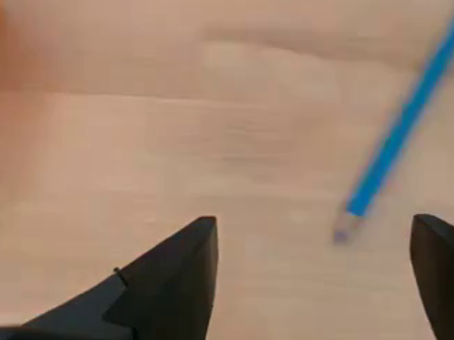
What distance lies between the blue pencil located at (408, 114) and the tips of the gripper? Approximately 5.1 inches
